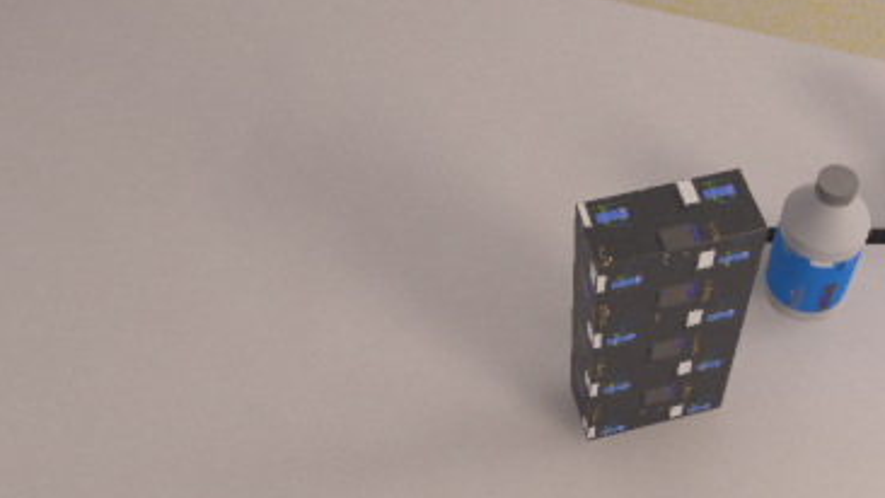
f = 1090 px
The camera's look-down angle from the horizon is 55 degrees.
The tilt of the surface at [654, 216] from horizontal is 0 degrees.
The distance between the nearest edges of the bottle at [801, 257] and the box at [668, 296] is 7.8 cm.
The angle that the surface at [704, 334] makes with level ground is 90 degrees.
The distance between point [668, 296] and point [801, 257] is 18.5 cm.
